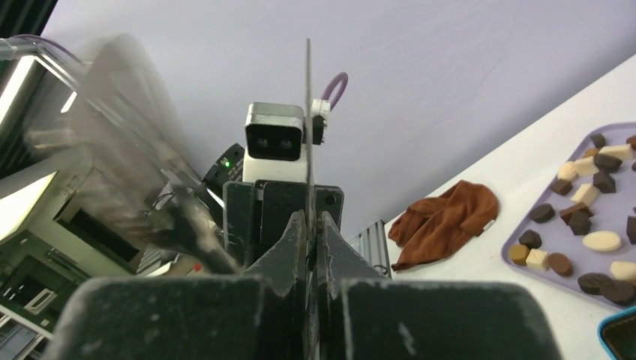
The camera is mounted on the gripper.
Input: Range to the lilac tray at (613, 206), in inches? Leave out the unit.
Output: 18
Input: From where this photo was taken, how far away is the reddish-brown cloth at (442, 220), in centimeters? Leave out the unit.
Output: 66
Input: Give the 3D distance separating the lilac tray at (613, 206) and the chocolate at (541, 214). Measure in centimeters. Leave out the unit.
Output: 8
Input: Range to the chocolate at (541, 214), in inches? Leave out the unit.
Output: 20
